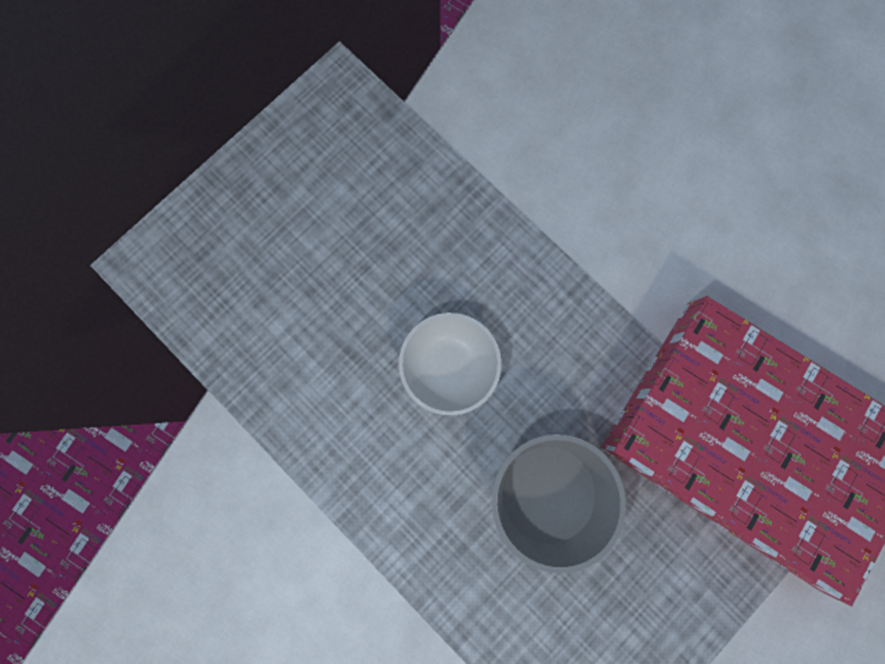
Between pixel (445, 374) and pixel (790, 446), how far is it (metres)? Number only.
0.268
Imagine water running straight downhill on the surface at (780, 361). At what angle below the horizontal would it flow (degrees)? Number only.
0
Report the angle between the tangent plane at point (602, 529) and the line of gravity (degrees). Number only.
12
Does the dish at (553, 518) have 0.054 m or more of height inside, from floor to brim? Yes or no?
no
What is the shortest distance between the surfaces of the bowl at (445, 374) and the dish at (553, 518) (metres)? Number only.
0.043
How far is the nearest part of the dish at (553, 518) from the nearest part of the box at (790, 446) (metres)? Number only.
0.009
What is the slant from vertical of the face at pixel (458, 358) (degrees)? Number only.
90
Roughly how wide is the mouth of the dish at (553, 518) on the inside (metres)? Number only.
0.090
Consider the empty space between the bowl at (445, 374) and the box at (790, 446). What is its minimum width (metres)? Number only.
0.100
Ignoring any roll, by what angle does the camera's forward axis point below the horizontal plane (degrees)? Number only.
82
